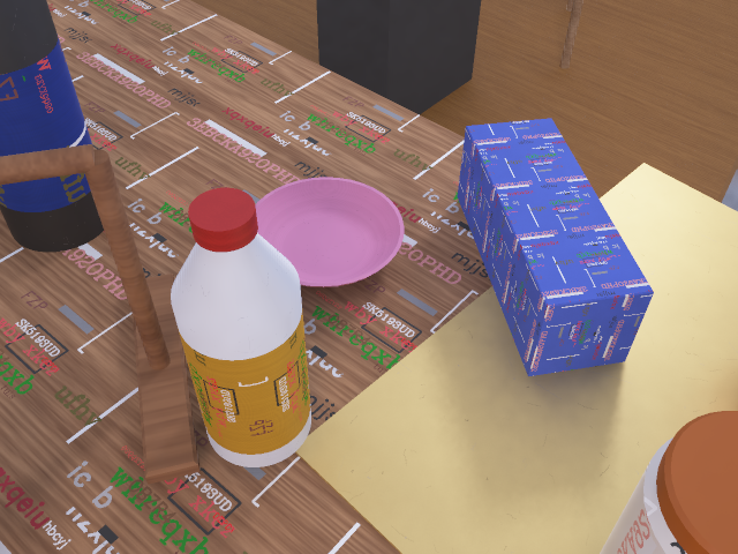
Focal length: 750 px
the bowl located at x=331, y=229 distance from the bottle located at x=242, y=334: 241mm
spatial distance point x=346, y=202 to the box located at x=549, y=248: 188mm
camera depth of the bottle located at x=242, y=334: 362mm
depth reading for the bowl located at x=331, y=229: 592mm
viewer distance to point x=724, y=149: 2019mm
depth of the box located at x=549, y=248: 479mm
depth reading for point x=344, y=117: 703mm
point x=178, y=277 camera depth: 377mm
